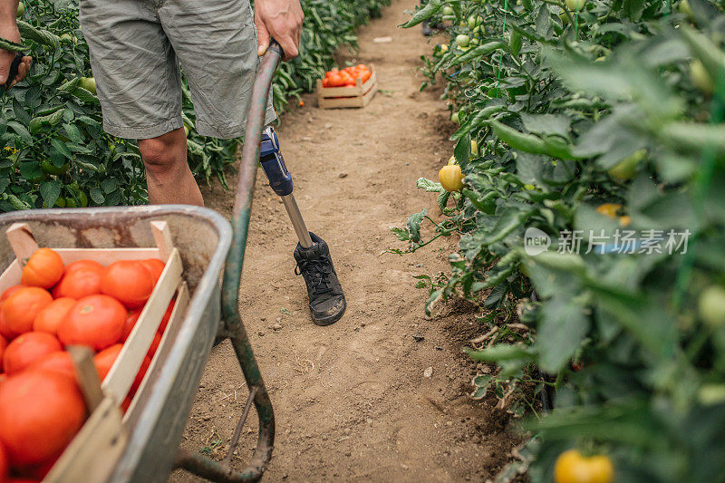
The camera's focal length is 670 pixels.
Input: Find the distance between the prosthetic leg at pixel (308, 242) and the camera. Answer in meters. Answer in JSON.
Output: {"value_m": 1.774}
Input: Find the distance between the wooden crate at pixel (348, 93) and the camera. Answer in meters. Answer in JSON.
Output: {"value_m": 3.117}
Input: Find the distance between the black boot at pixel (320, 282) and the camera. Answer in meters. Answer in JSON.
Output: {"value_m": 1.775}
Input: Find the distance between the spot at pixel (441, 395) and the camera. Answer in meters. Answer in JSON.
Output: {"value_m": 1.480}
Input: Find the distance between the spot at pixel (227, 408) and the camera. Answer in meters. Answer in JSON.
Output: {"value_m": 1.523}
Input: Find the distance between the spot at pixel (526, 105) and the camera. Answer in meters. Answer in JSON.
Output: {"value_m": 1.260}
